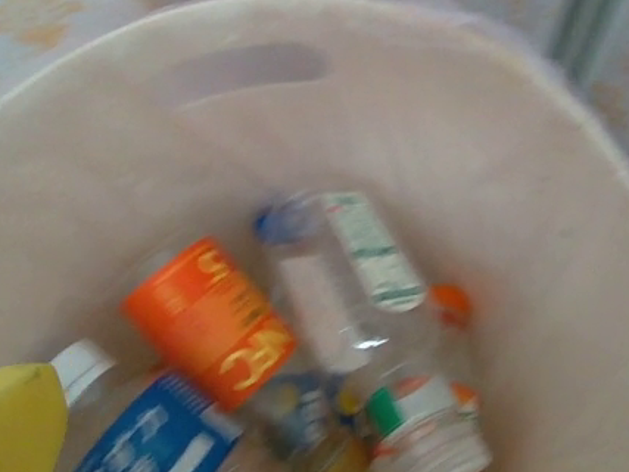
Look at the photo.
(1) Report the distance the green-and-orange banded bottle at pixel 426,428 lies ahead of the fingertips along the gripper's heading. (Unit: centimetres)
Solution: Roughly 11.3 centimetres ahead of the tips.
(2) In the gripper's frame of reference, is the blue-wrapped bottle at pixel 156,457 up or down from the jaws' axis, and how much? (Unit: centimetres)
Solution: The up/down offset of the blue-wrapped bottle at pixel 156,457 from the tool axis, in gripper coordinates, is 13.7 centimetres down.
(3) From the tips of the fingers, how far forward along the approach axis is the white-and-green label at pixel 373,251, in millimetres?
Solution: The white-and-green label at pixel 373,251: 183 millimetres.
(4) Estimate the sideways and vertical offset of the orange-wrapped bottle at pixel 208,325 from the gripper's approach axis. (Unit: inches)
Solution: To center the orange-wrapped bottle at pixel 208,325 on the tool axis, the gripper moves 2.7 inches left and 4.6 inches down.
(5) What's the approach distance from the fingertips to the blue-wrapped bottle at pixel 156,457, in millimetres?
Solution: 92 millimetres or so.
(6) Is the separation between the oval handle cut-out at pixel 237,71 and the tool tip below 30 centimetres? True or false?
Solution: true
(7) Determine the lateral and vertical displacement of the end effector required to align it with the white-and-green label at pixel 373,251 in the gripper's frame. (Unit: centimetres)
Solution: It's 1.4 centimetres right and 9.5 centimetres down in the gripper's frame.
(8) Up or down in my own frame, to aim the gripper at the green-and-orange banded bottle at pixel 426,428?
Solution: It's down in the gripper's frame.
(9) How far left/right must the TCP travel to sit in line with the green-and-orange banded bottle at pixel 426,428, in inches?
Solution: 1.4 inches right, approximately.
